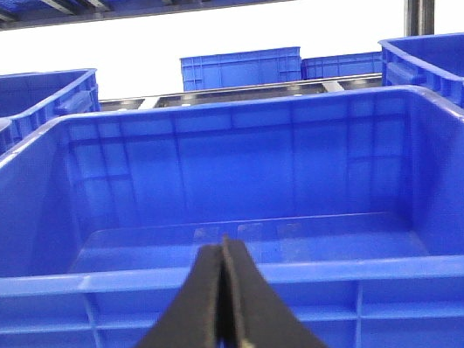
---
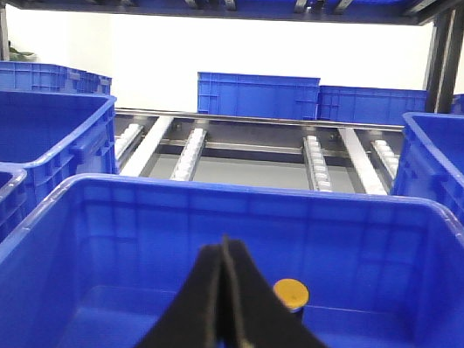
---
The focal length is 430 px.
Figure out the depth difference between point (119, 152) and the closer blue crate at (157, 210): 19.0 in
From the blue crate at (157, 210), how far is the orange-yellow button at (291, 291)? 7.0 in
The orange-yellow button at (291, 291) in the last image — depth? 18.6 in
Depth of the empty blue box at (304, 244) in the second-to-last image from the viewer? 20.2 in
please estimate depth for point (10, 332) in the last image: 15.0 in
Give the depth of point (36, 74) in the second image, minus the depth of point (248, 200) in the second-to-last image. 38.2 in
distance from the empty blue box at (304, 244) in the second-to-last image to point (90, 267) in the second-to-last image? 9.9 in
